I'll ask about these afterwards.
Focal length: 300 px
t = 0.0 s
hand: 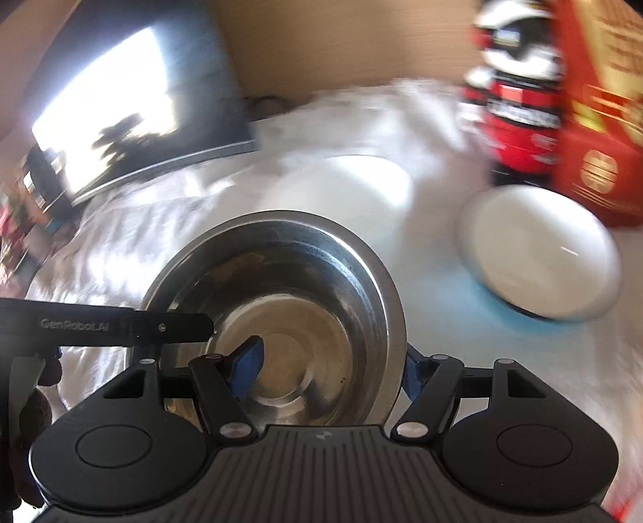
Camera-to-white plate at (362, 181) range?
about 31.9 centimeters
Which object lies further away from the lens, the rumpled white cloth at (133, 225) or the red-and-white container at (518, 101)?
the rumpled white cloth
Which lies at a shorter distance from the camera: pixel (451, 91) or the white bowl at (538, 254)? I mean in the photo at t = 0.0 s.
the white bowl at (538, 254)
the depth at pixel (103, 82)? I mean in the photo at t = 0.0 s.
about 35.5 centimeters
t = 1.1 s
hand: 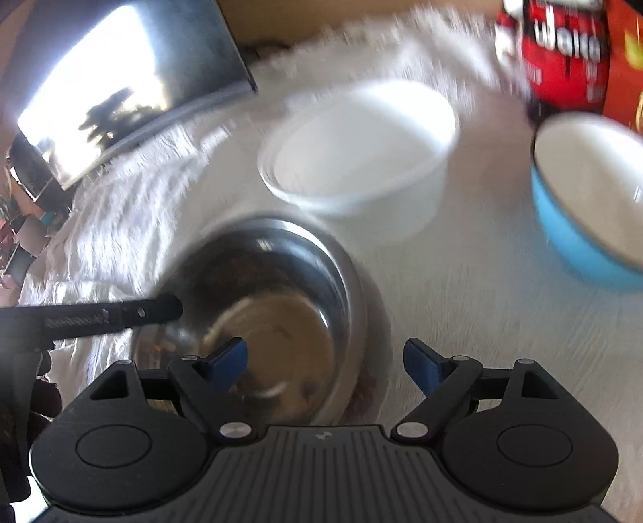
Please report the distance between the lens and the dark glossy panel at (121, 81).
about 30.7 centimeters
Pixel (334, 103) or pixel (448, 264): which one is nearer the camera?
pixel (448, 264)
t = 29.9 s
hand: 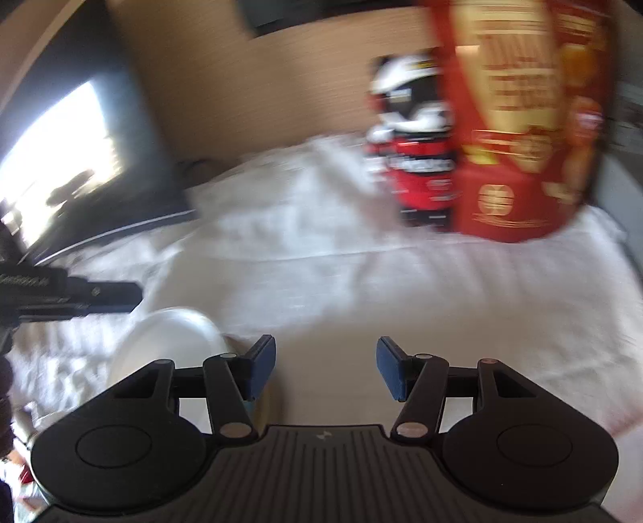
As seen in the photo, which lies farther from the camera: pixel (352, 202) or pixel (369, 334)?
pixel (352, 202)
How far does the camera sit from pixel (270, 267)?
about 43.7 centimeters
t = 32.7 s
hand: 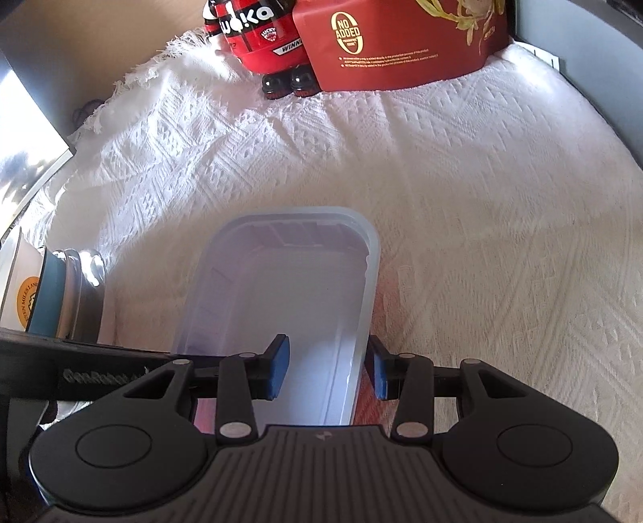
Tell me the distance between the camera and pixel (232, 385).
about 7.5 centimeters
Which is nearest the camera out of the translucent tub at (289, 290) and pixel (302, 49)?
the translucent tub at (289, 290)
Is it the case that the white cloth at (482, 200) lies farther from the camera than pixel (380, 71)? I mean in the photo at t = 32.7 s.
no
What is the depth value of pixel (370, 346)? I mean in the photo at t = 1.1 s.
about 18.8 centimeters
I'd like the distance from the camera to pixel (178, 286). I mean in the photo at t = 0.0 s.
about 15.7 centimeters
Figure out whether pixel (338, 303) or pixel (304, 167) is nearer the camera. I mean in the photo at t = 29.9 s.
pixel (338, 303)
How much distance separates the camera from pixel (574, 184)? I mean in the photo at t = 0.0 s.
about 24.0 centimeters
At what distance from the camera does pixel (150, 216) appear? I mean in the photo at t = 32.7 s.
about 29.5 centimeters
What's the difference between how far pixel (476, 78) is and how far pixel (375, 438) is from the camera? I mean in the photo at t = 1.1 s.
about 20.0 centimeters
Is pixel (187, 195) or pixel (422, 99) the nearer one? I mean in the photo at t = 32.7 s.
pixel (422, 99)
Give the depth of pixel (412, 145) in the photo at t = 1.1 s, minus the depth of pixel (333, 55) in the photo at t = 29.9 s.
-9.8 centimeters
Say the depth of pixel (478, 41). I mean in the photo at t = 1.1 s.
about 23.3 centimeters
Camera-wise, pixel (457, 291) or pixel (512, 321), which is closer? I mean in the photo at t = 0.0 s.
pixel (512, 321)
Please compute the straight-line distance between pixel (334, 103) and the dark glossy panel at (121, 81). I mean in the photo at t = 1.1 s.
about 35.3 centimeters
